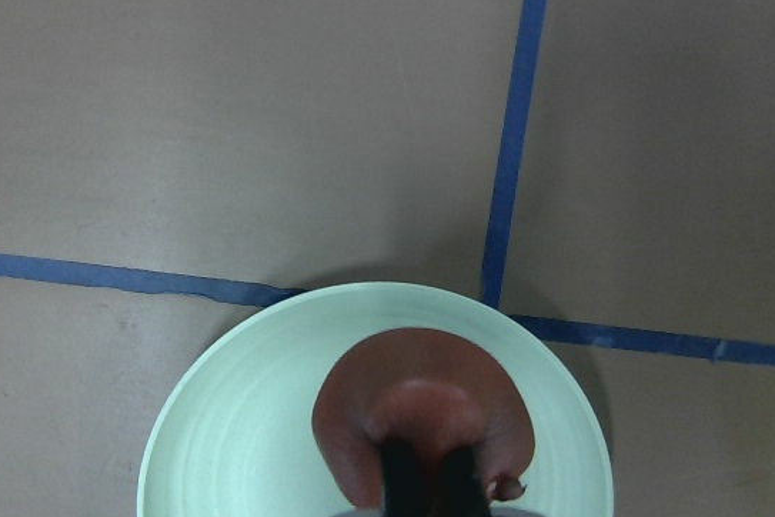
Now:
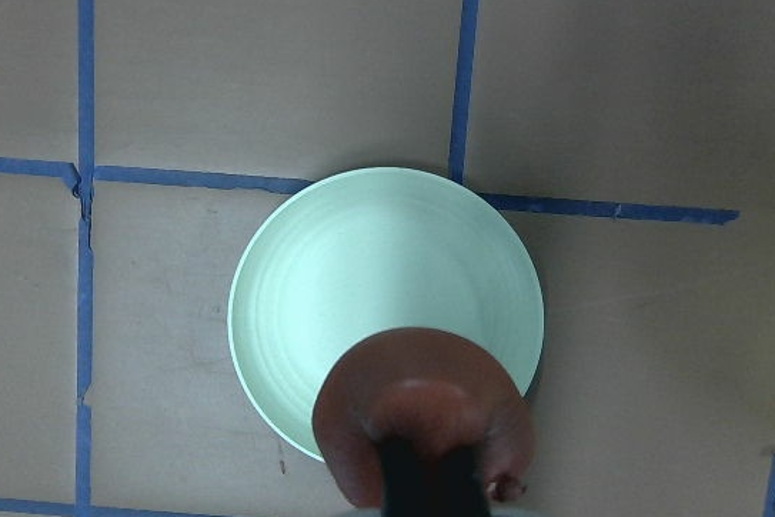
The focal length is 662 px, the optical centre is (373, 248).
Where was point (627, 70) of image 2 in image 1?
[744, 152]
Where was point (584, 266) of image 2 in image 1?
[666, 426]
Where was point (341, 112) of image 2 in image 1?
[327, 189]
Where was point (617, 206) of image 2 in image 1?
[718, 343]
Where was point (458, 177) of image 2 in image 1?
[493, 293]
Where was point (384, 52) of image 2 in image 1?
[394, 105]
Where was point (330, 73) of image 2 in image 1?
[313, 132]
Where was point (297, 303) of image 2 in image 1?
[247, 465]
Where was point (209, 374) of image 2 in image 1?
out of view
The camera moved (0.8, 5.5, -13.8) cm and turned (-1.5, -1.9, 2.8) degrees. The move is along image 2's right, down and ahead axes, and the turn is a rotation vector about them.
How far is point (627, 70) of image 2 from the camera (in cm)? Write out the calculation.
In image 1: (744, 152)
Lens distortion: small
With the camera's turn undone = (744, 152) rotated by (1.5, 1.9, -2.8) degrees = (769, 113)
Disparity in x = 769 - 627 = 142 px
Pixels from centre = 769 - 373 = 396 px
Depth = (focal length * move right - pixels from centre * move ahead) / disparity = (662 * 0.8 - 396 * (-13.8)) / 142 = (529.6 - (-5464.8)) / 142 = 5994.4 / 142 = 42.2 cm
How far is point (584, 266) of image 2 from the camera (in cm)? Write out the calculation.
In image 1: (666, 426)
Lens distortion: small
With the camera's turn undone = (666, 426) rotated by (1.5, 1.9, -2.8) degrees = (699, 395)
Disparity in y = 395 - 266 = 129 px
Pixels from centre = 395 - 248 = 147 px
Depth = (focal length * move down - pixels from centre * move ahead) / disparity = (662 * 5.5 - 147 * (-13.8)) / 129 = (3641 - (-2028.6)) / 129 = 5669.6 / 129 = 44.0 cm
